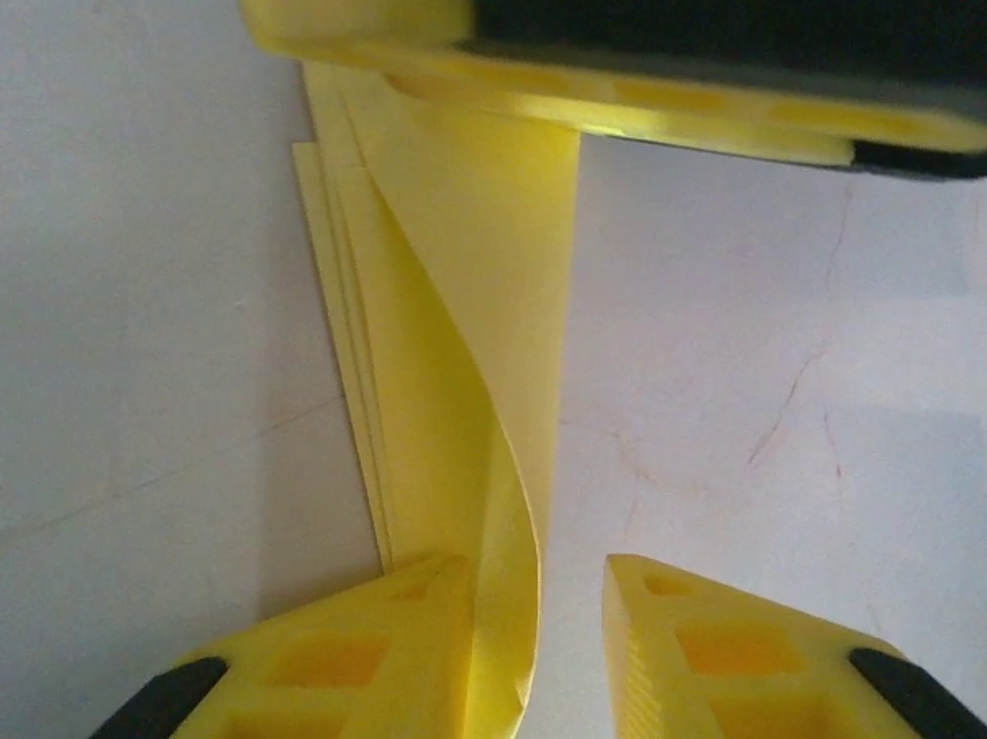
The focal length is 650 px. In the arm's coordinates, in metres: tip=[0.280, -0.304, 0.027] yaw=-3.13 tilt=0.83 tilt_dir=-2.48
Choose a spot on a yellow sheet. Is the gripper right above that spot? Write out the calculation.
Yellow sheet: at (438, 205)
Where the gripper would land: (505, 575)
Error right in the picture ~ -0.011 m
Error up in the picture ~ 0.055 m
Picture right, in the arm's axes = (cos(yaw), sin(yaw)) = (cos(-3.13), sin(-3.13)) = (-1.000, -0.012)
Picture up, in the arm's axes = (-sin(yaw), cos(yaw)) = (0.012, -1.000)
Move = error right * picture right + error up * picture up = -0.011 * (-1.000, -0.012) + 0.055 * (0.012, -1.000) = (0.012, -0.055) m
Goal = tip + move = (0.280, -0.304) + (0.012, -0.055) = (0.292, -0.359) m
Length of the move = sqrt(0.012**2 + (-0.055)**2) = 0.056 m
Lined up (within 0.02 m)? 0.056 >= 0.02, so no
